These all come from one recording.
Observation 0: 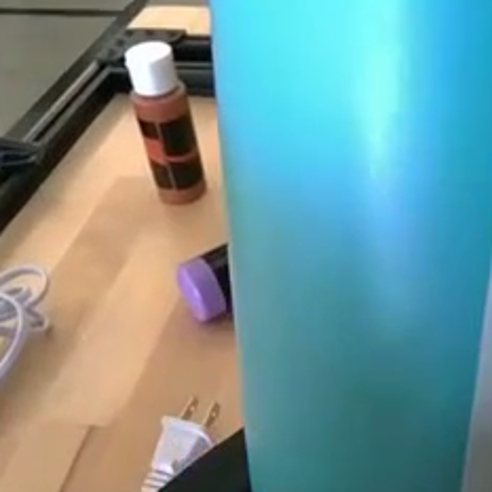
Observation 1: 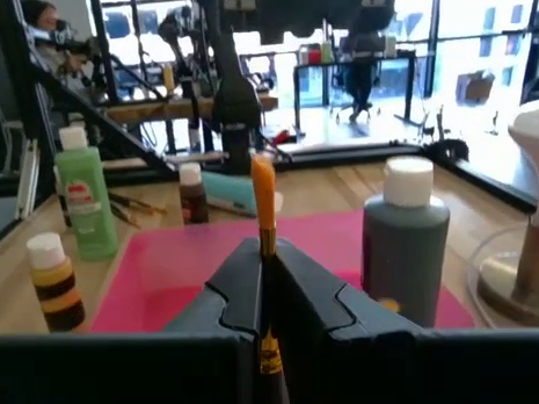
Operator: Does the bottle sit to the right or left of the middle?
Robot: Right.
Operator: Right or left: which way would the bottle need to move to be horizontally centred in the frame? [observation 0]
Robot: Right.
